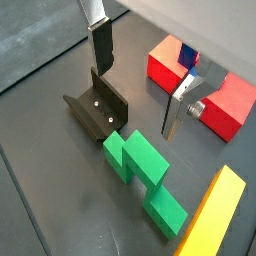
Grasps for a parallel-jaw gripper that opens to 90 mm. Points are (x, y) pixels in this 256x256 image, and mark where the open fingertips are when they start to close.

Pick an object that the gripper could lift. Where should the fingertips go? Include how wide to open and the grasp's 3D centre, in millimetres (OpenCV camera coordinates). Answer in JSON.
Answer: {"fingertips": [[123, 186], [155, 145]], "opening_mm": 73, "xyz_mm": [24, 42, 240]}

